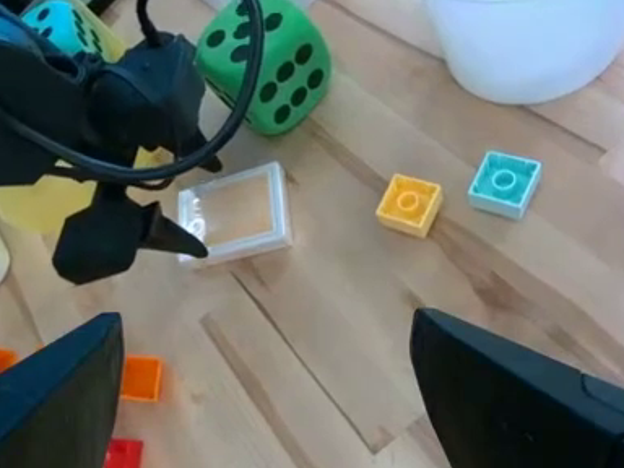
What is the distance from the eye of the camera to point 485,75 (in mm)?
370

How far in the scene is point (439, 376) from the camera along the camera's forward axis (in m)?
0.099

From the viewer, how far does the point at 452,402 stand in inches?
3.72

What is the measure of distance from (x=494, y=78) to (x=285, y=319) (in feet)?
0.695

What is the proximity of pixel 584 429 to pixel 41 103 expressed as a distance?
235 mm

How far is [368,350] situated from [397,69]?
22.3cm

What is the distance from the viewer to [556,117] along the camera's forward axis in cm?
37.8

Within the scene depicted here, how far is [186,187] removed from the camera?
45.8 cm

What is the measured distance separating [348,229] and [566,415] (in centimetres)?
32.3

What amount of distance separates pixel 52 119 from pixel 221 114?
254 millimetres

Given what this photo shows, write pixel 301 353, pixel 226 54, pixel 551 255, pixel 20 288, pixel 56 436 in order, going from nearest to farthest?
1. pixel 56 436
2. pixel 551 255
3. pixel 301 353
4. pixel 226 54
5. pixel 20 288

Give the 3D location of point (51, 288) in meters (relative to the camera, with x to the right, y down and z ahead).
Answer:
(-0.244, 0.051, 0.465)

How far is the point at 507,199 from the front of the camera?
34.9cm

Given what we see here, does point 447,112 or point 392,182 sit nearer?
point 392,182

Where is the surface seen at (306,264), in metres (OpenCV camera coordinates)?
(-0.005, 0.022, 0.392)

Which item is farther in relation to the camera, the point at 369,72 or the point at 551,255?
the point at 369,72

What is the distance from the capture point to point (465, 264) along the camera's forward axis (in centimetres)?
35.7

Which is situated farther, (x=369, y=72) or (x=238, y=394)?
(x=369, y=72)

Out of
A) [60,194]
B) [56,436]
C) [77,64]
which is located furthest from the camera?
[60,194]

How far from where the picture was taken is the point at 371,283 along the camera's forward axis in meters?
0.372

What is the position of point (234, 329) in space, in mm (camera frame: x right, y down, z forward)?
(-58, 71, 390)

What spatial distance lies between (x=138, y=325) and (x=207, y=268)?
0.074 m

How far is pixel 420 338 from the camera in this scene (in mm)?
108
